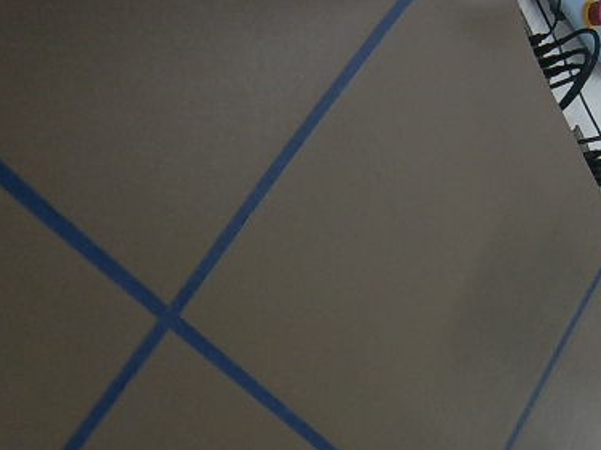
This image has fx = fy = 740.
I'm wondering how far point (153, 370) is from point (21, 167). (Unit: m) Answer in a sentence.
Between point (21, 167) and point (153, 370), the distance is 0.147 metres.

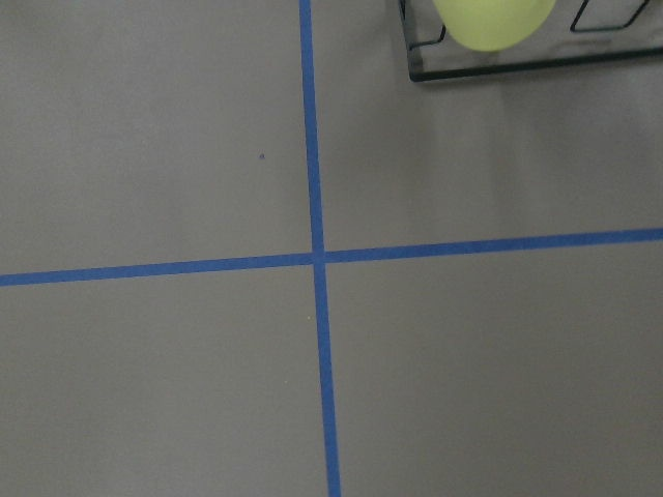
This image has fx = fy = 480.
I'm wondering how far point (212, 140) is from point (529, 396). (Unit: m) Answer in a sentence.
Between point (529, 396) and point (212, 140), the distance is 0.333 metres.

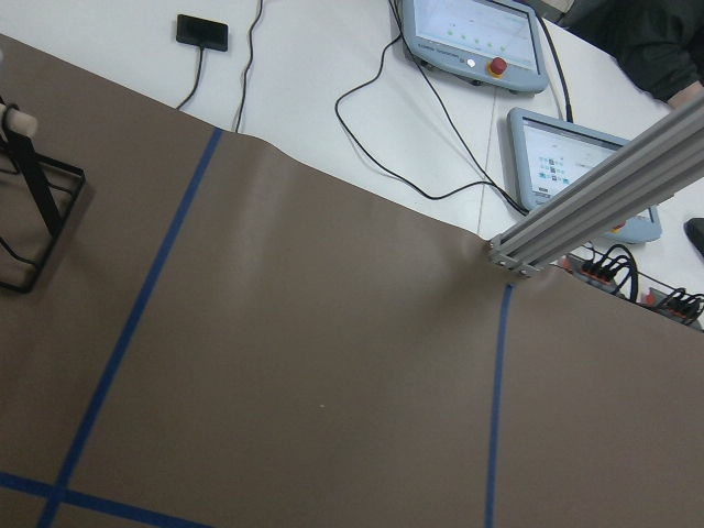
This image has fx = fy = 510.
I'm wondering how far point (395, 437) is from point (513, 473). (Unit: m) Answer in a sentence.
Between point (513, 473) and point (395, 437), the distance is 0.144 metres.

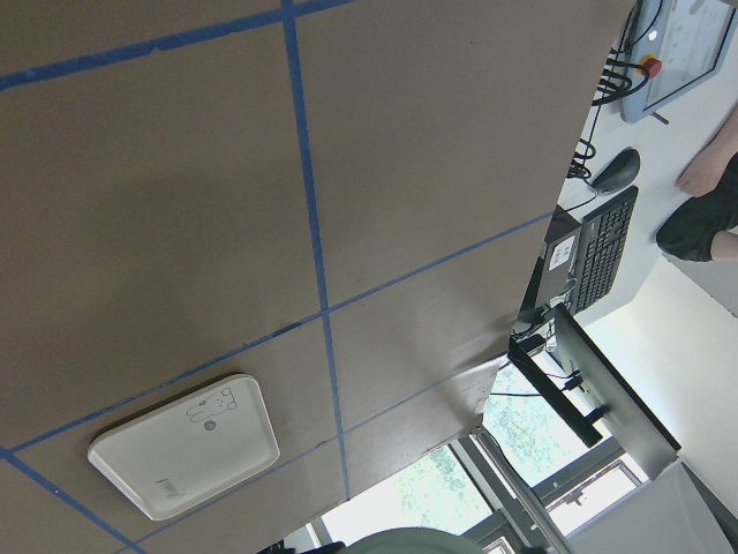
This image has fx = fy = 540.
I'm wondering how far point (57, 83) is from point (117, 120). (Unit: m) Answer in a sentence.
Between point (117, 120) and point (57, 83), the distance is 0.047 metres.

